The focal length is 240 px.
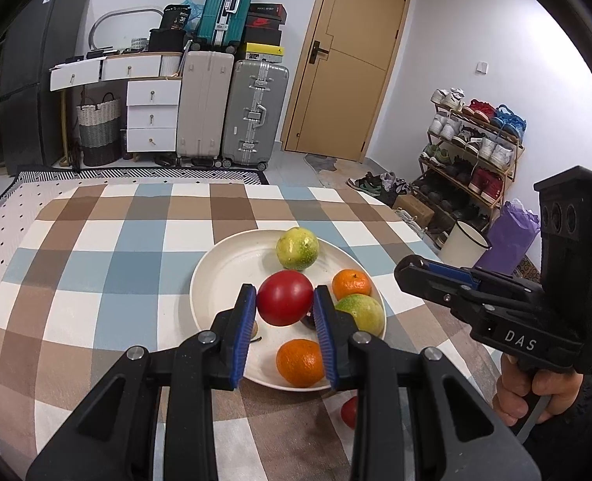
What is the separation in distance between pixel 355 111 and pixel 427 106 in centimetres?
76.7

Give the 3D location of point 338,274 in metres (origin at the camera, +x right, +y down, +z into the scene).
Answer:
(0.053, 0.042, 0.292)

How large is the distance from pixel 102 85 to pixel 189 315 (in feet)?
6.693

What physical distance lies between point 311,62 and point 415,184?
55.86 inches

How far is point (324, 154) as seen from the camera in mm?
2427

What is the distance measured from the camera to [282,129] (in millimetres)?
2114

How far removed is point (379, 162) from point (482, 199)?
1419 millimetres

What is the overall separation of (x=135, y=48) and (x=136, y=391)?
201.9cm

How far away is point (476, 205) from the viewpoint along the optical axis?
4.579 ft

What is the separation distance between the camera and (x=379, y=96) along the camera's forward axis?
6.923 ft

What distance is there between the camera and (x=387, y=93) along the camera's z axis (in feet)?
6.914

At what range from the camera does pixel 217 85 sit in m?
1.221

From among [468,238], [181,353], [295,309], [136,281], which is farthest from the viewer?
[468,238]

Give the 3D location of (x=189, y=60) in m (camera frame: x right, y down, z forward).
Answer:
(-0.644, -1.107, 1.064)

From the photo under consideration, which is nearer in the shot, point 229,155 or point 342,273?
point 342,273

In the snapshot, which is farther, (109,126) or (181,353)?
(109,126)

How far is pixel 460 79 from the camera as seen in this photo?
1.327m

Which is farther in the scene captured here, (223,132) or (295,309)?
(223,132)

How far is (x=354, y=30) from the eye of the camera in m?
1.567

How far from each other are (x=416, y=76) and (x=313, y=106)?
1143 millimetres

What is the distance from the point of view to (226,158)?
1573 millimetres

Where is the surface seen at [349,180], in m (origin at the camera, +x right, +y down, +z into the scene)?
(0.466, -0.517, 2.017)

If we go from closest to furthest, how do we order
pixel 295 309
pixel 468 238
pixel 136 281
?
1. pixel 295 309
2. pixel 136 281
3. pixel 468 238
